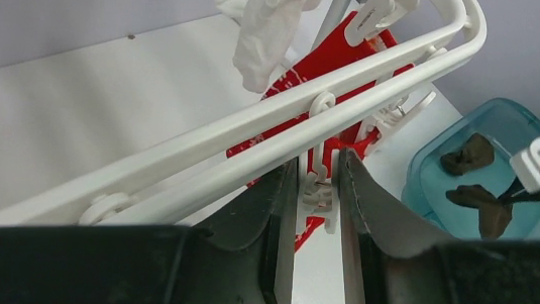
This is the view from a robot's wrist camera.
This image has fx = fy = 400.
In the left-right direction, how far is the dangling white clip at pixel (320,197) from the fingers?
0.001 m right.
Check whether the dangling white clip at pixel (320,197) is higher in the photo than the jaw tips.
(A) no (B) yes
(A)
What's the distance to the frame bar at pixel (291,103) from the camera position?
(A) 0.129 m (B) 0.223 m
(A)
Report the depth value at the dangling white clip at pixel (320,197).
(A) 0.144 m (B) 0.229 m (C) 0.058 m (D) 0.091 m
(A)
